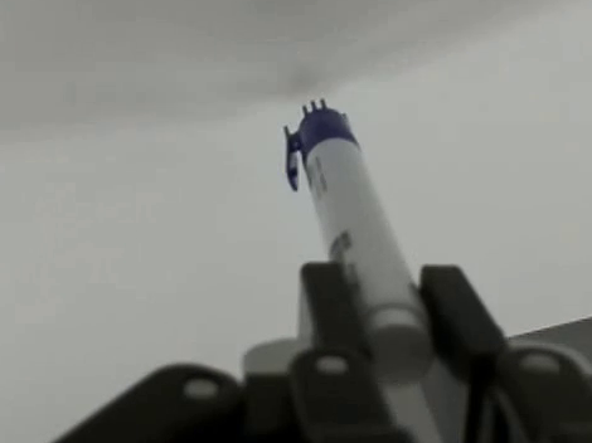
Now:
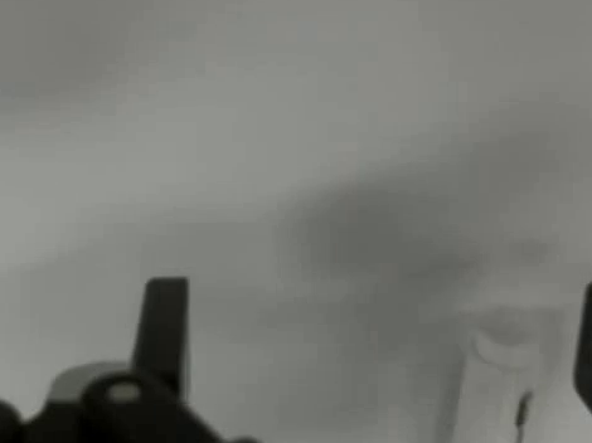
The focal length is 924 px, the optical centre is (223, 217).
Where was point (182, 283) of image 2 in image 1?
moved
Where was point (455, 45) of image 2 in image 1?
out of view
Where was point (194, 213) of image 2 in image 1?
out of view
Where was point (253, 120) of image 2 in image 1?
out of view
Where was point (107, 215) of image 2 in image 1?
out of view
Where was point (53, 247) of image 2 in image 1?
out of view
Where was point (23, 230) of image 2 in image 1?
out of view
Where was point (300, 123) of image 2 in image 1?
out of view
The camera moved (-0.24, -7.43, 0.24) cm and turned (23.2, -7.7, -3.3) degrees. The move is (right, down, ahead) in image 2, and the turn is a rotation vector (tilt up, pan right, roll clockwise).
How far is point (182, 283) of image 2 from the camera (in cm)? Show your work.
In image 1: it moved, so can't triangulate
Depth ≈ 15.6 cm
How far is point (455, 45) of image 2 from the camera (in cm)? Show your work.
In image 1: out of view, so can't triangulate
Depth ≈ 17.0 cm
